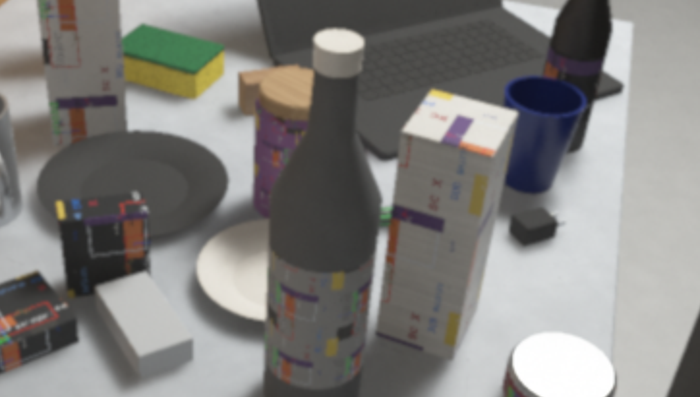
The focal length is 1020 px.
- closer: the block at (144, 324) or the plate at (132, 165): The block
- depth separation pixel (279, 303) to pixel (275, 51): 51.0 cm
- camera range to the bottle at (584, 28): 103.2 cm
